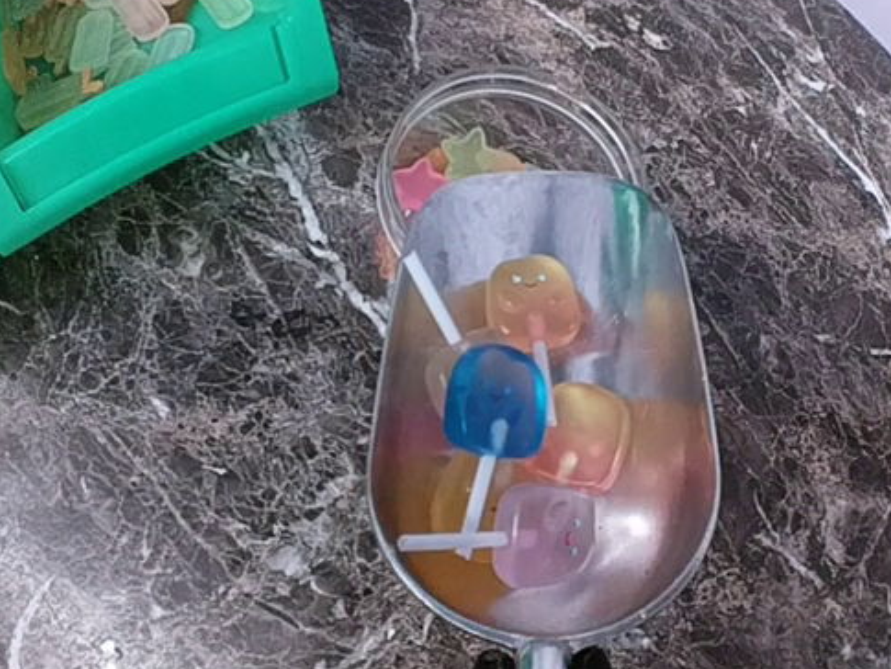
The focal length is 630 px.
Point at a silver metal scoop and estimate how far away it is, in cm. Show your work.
Position in the image: (597, 524)
Opposite edges: (370, 483), (717, 483)
Size in the image = 717 - 370 = 347 px
Physical size ≈ 5.6 cm
Depth = focal length × physical size / size in the image = 630 × 5.6 / 347 = 10.2 cm
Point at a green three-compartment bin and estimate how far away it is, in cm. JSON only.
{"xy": [247, 74], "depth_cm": 15.7}
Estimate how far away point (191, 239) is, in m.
0.205
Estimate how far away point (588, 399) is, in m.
0.108
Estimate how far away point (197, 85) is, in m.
0.151
